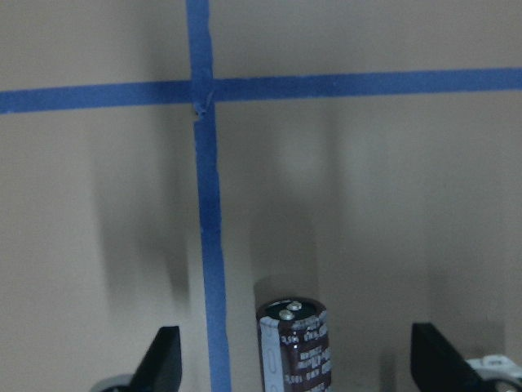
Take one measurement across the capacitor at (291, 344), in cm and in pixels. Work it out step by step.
Real size: about 2.9 cm
Endpoints: (259, 347), (329, 342)
Size in the image = sqrt((329 - 259)^2 + (347 - 342)^2) = 70 px
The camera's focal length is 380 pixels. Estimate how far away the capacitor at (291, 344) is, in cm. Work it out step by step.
Distance = focal length * real size / size in the image = 380 * 2.9 / 70 = 15.7 cm
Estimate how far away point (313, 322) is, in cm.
15.1
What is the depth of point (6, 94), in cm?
16.6
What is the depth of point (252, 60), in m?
0.17
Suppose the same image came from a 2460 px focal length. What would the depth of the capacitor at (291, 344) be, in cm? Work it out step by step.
Distance = focal length * real size / size in the image = 2460 * 2.9 / 70 = 101.9 cm
